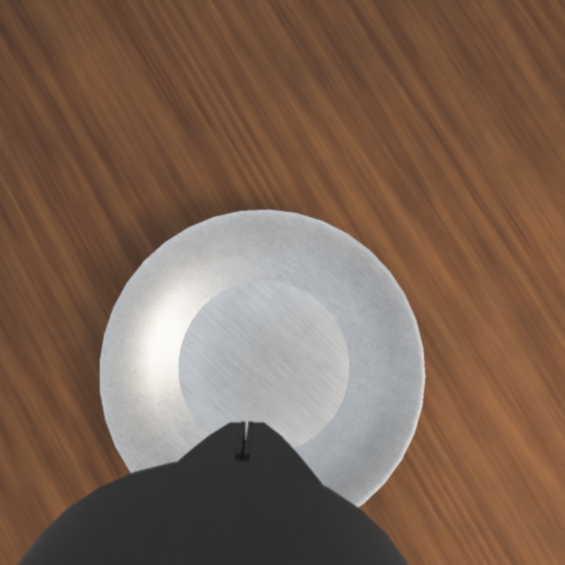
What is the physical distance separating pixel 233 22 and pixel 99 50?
0.303 ft

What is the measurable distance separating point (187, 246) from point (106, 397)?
9.8 cm

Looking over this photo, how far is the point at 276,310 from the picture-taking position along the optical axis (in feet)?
0.887

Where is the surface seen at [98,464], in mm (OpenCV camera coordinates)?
(-115, 114, 268)

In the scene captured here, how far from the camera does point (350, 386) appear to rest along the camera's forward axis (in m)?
0.266

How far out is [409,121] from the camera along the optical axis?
11.15 inches

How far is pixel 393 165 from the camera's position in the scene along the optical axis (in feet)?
0.922

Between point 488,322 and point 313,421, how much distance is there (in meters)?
0.127

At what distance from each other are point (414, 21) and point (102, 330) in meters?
0.290

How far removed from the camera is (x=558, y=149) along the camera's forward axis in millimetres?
281

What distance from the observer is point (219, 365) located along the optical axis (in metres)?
0.268

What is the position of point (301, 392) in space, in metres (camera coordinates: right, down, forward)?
(0.012, 0.068, 0.266)

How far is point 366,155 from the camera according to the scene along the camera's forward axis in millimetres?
282

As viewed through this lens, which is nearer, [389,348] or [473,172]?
[389,348]

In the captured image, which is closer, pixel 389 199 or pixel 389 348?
pixel 389 348

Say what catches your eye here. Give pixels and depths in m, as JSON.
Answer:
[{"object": "plate", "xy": [265, 348], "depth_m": 0.269}]

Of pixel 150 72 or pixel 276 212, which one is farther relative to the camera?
pixel 150 72

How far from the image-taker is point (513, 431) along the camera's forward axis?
26.7cm
